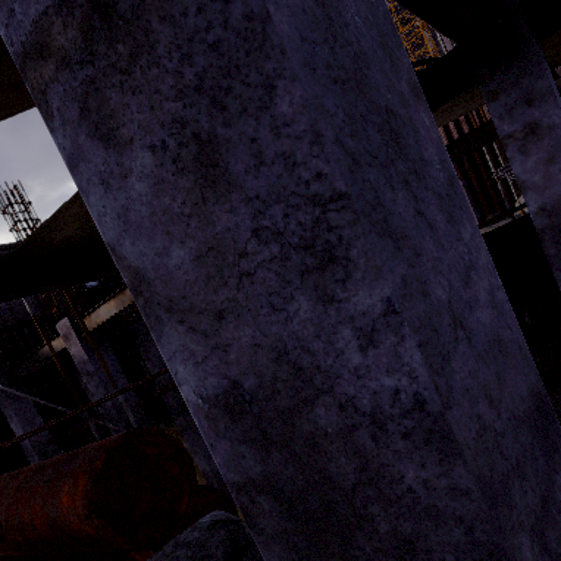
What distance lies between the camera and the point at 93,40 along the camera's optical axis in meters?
1.00

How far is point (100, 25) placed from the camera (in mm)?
980

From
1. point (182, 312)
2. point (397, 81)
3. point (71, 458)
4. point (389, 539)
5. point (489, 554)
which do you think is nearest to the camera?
point (489, 554)

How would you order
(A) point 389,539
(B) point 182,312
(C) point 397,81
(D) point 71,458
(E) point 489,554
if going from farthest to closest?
(D) point 71,458 > (C) point 397,81 > (B) point 182,312 > (A) point 389,539 > (E) point 489,554

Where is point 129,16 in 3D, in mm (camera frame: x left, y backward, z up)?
(258, -932, 453)

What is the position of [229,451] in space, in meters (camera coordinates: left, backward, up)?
(0.12, -1.05, -0.39)

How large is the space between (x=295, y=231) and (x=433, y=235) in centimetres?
31

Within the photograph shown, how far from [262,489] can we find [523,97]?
5.18m

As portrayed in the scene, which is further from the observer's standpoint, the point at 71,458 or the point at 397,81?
the point at 71,458

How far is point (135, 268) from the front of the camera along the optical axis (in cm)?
109

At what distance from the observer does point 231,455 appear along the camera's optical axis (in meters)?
1.05

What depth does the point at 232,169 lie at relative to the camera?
870mm

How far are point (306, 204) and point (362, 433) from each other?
0.42 meters

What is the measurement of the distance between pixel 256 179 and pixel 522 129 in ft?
16.5

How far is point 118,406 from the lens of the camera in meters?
10.9

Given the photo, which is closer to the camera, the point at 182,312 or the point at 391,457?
the point at 391,457

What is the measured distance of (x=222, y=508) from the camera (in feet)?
21.4

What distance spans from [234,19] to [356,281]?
0.44 m

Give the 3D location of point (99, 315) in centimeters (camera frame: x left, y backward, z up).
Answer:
(393, -1069, -81)

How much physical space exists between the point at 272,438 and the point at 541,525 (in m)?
0.58

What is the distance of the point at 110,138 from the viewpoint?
104 cm

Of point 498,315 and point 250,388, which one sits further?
point 498,315

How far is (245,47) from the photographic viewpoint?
2.64 ft
